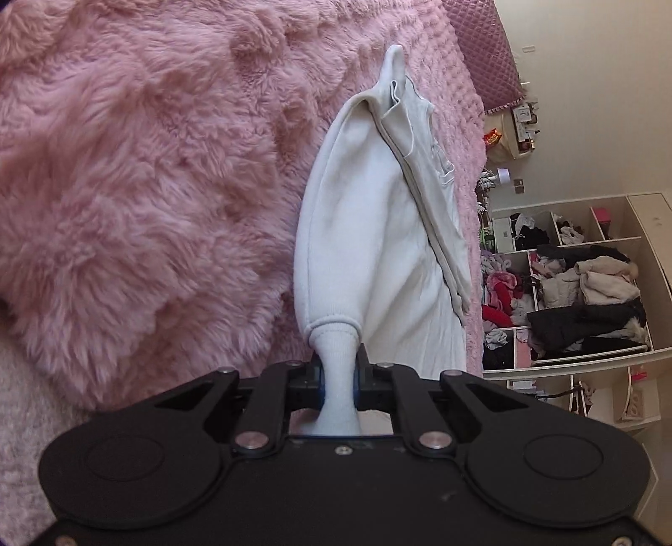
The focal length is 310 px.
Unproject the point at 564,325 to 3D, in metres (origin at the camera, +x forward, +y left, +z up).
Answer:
(1.806, -1.564, -0.367)

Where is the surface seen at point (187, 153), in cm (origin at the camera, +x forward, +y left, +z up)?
(9.9, 5.8, 4.4)

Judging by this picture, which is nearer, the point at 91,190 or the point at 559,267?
the point at 91,190

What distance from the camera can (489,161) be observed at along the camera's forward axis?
209.5 centimetres

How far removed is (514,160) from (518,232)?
77.5cm

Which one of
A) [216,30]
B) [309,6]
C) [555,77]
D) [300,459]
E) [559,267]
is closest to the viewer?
[300,459]

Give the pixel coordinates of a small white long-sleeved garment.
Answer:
(369, 234)

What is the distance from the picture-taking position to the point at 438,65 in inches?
45.87

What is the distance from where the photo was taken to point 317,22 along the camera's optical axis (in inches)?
7.44

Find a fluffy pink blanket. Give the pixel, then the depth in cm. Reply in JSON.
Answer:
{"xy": [138, 168], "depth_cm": 8.2}

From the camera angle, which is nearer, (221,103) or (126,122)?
(126,122)

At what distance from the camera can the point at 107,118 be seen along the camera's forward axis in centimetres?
6.9

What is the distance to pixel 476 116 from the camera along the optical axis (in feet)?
5.02

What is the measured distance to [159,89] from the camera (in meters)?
0.09

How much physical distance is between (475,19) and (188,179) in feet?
7.00

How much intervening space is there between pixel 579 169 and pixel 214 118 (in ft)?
10.01

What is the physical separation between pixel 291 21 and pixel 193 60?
0.10 metres

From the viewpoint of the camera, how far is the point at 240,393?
0.09 metres

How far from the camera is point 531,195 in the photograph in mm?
2511
